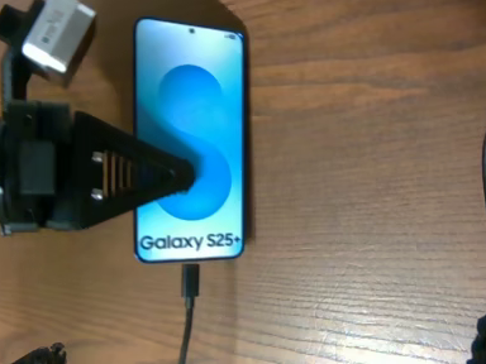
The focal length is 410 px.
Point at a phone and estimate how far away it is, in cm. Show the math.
Pixel: (191, 91)
Edge pixels: (191, 25), (191, 259)
Apparent span = 259 - 25 = 234 px
Real span ≈ 15.5 cm
Distance = focal length × real span / apparent span = 410 × 15.5 / 234 = 27.2 cm
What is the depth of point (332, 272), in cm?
27.3
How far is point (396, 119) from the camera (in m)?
0.245
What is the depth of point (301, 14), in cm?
26.6
